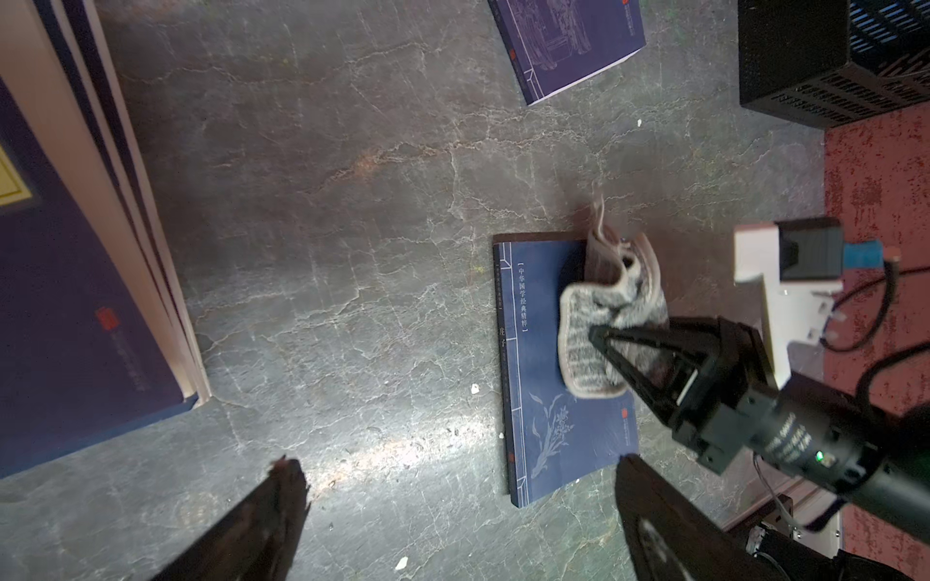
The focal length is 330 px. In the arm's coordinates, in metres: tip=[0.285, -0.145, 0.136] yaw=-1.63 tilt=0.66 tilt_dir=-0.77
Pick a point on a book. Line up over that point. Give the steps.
Book: pixel (553, 452)
Where the gripper would land: (371, 376)
Gap right in the picture ≈ 0.141 m
Gap up in the picture ≈ -0.071 m
Picture right, in the arm's axes = (cos(yaw), sin(yaw)) = (cos(-1.63), sin(-1.63)) = (-0.059, -0.998)
Picture up, in the arm's axes = (-sin(yaw), cos(yaw)) = (0.998, -0.059)
Move = gap right × picture right + gap up × picture up = 0.141 × (-0.059, -0.998) + (-0.071) × (0.998, -0.059) = (-0.079, -0.137) m
Target = tip + move = (0.285, -0.145) + (-0.079, -0.137) = (0.206, -0.282) m
Length of the move = √((-0.079)² + (-0.137)²) = 0.158 m
Lined up already (within 0.02 m)? 0.158 ≥ 0.02, so no
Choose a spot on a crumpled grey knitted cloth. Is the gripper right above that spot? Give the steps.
Crumpled grey knitted cloth: pixel (579, 357)
Where the gripper would land: (371, 376)
Gap right in the picture ≈ 0.160 m
Gap up in the picture ≈ 0.001 m
Picture right, in the arm's axes = (cos(yaw), sin(yaw)) = (cos(-1.63), sin(-1.63)) = (-0.059, -0.998)
Picture up, in the arm's axes = (-sin(yaw), cos(yaw)) = (0.998, -0.059)
Move = gap right × picture right + gap up × picture up = 0.160 × (-0.059, -0.998) + 0.001 × (0.998, -0.059) = (-0.008, -0.160) m
Target = tip + move = (0.285, -0.145) + (-0.008, -0.160) = (0.277, -0.305) m
Length of the move = √((-0.008)² + (-0.160)²) = 0.160 m
Lined up (within 0.02 m)? 0.160 ≥ 0.02, so no
